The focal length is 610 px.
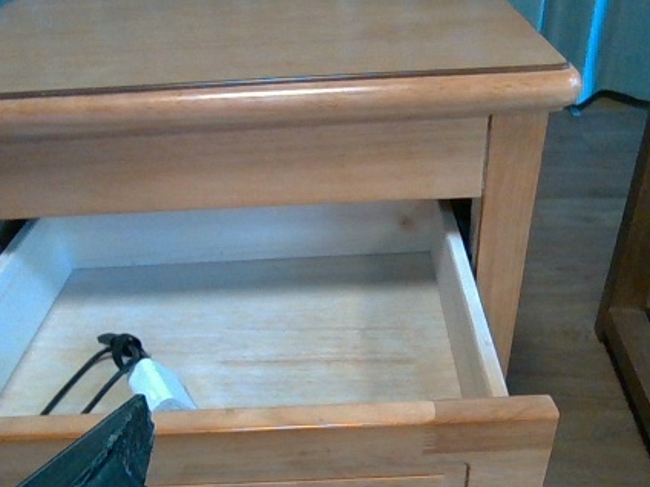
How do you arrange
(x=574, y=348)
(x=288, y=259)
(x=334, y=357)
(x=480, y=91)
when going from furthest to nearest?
(x=574, y=348) → (x=288, y=259) → (x=334, y=357) → (x=480, y=91)

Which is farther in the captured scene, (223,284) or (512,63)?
(223,284)

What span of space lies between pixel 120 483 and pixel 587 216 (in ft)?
3.90

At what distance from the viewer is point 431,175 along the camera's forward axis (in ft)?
1.36

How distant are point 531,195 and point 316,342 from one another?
19.1 cm

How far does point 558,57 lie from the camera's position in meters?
0.38

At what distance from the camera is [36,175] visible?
418 mm

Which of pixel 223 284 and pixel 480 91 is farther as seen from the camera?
pixel 223 284

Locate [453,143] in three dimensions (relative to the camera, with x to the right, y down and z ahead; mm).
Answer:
(84, -65, 401)

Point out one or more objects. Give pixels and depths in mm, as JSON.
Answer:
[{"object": "charger", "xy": [138, 375], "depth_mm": 402}]

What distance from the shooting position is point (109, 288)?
53.5 centimetres

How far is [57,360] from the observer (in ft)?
1.53

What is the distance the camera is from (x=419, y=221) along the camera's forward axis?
53.1 centimetres

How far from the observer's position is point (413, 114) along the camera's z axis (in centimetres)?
38.1

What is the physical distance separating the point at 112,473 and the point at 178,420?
0.679 feet

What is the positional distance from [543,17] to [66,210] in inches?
54.80

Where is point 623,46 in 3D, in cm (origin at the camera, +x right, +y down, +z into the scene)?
(74.5, -49.2, 152.0)

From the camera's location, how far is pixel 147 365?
40.8cm
